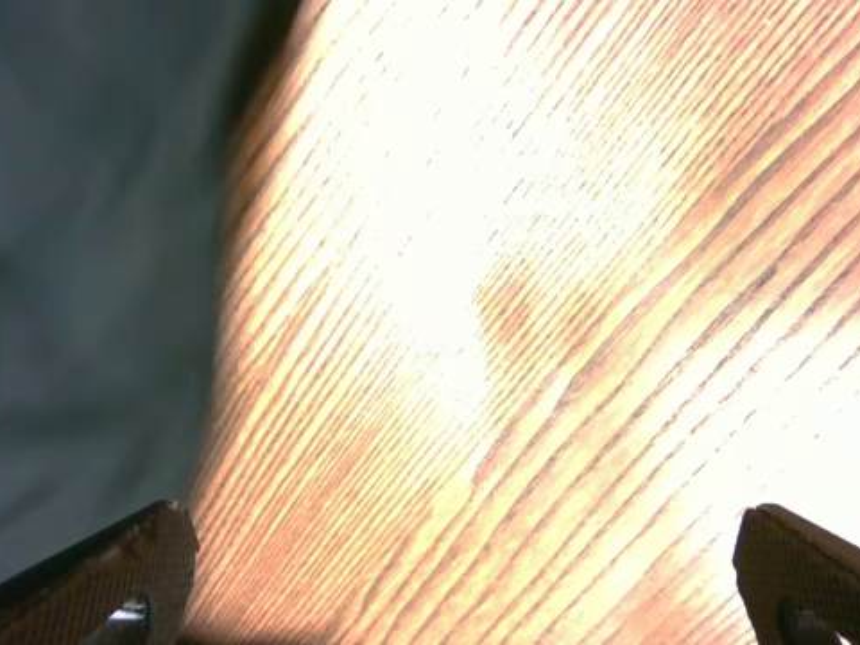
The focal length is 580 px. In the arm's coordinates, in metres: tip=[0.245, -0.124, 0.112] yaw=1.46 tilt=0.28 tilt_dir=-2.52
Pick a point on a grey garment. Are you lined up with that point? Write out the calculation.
Grey garment: at (61, 104)
Spot straight below the gripper: (528, 343)
Offset right in the picture ≈ -0.189 m
Offset up in the picture ≈ 0.088 m
Picture right, in the arm's axes = (cos(yaw), sin(yaw)) = (cos(1.46), sin(1.46)) = (0.111, 0.994)
Picture up, in the arm's axes = (-sin(yaw), cos(yaw)) = (-0.994, 0.111)
Move = offset right × picture right + offset up × picture up = -0.189 × (0.111, 0.994) + 0.088 × (-0.994, 0.111) = (-0.108, -0.178) m
Target = tip + move = (0.245, -0.124) + (-0.108, -0.178) = (0.137, -0.302) m
Distance to move = √((-0.108)² + (-0.178)²) = 0.208 m
Lined up (within 0.02 m)? 0.208 ≥ 0.02, so no
